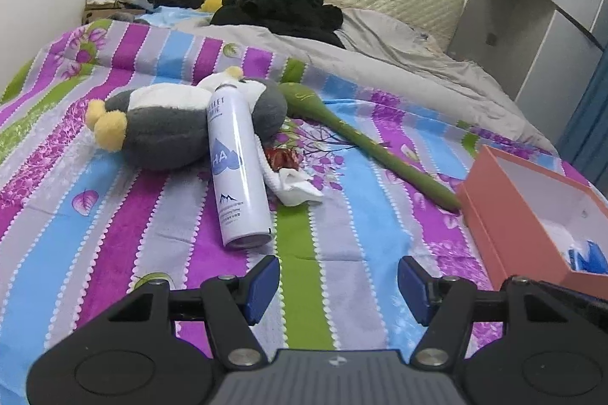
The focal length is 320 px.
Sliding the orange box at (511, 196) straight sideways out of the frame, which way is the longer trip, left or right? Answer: left
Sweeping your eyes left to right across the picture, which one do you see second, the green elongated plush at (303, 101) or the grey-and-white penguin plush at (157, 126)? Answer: the green elongated plush
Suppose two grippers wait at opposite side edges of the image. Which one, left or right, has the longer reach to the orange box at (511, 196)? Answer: left
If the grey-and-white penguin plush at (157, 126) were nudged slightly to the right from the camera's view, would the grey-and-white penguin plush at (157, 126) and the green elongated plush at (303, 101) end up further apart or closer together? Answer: closer together
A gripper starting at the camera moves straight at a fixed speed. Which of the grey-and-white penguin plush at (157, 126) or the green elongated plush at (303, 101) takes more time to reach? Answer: the green elongated plush
